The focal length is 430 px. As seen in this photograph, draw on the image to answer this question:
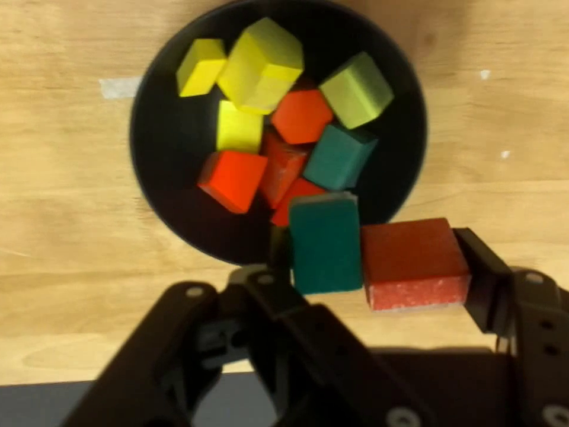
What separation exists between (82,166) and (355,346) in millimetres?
293

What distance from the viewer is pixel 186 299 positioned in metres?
0.110

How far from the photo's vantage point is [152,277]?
1.265 ft

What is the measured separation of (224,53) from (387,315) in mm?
293

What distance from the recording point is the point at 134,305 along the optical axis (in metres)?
0.402

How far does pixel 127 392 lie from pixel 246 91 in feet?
0.668

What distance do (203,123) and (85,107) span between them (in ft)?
0.261

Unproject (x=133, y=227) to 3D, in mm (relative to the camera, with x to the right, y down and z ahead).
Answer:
(-122, 11, 355)

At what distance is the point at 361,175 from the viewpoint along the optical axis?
30.6 centimetres

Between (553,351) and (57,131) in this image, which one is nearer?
(553,351)

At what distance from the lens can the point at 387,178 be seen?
0.939 ft

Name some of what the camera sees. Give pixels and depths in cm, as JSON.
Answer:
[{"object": "red block", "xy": [414, 255], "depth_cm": 14.9}, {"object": "green block", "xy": [326, 246], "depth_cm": 15.5}]

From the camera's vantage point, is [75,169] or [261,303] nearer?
[261,303]

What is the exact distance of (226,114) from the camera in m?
0.282

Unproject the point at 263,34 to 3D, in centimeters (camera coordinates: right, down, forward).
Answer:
(-1.2, -10.2, 24.9)

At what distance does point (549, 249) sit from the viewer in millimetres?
391

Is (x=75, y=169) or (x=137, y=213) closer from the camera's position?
(x=75, y=169)

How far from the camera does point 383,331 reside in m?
0.441
